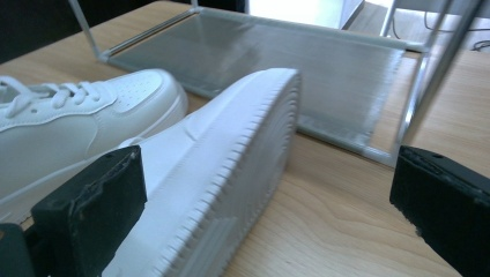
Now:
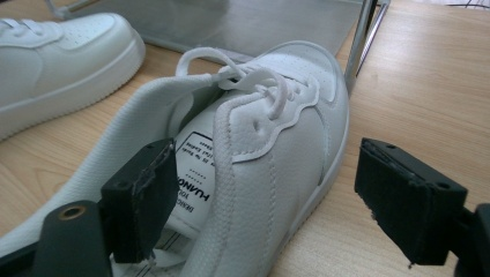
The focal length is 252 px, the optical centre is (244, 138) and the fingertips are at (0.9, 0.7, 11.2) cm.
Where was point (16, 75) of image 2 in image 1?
[74, 141]
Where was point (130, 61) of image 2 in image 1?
[174, 117]
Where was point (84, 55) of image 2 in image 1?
[135, 117]
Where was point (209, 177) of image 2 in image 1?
out of view
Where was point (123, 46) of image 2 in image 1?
[169, 103]
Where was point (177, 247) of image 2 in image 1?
out of view
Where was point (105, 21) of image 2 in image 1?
[154, 79]
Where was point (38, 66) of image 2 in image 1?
[94, 131]
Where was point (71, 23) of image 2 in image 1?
[121, 82]
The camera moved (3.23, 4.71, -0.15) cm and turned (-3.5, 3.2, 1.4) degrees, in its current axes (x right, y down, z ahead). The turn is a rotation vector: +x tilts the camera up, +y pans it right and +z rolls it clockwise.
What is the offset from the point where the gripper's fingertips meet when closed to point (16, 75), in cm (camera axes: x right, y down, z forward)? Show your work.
Match in image 1: (74, 141)
Lens distortion: small
Without the rotation = (74, 141) rotated by (3.5, -3.2, -1.4) degrees = (53, 130)
Shift in y = 130 - 75 = 55 px
Pixels from centre = 130 - 138 = -8 px
Depth = (focal length * move down - pixels from centre * move ahead) / shift = (252 * 4.71 - (-8) * (-0.15)) / 55 = (1186.92 - 1.2) / 55 = 1185.72 / 55 = 21.6 cm
Right of the camera ≈ -19.7 cm
Down from the camera ≈ -5.4 cm
From the fingertips = (right, down, depth) - fingertips = (-19.7, -5.4, 21.6) - (0.9, 0.7, 11.2) = (-20.6, -6.1, 10.4) cm
Between the fingers? no
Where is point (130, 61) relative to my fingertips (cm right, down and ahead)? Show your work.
Match in image 1: (174, 117)
Lens distortion: small
Without the rotation = (174, 117) rotated by (3.5, -3.2, -1.4) degrees = (157, 103)
Shift in y = 103 - 61 = 42 px
Pixels from centre = 103 - 138 = -35 px
Depth = (focal length * move down - pixels from centre * move ahead) / shift = (252 * 4.71 - (-35) * (-0.15)) / 42 = (1186.92 - 5.25) / 42 = 1181.67 / 42 = 28.1 cm
Right of the camera ≈ -12.9 cm
Down from the camera ≈ -8.6 cm
From the fingertips = (right, down, depth) - fingertips = (-12.9, -8.6, 28.1) - (0.9, 0.7, 11.2) = (-13.8, -9.3, 16.9) cm
Between the fingers? no
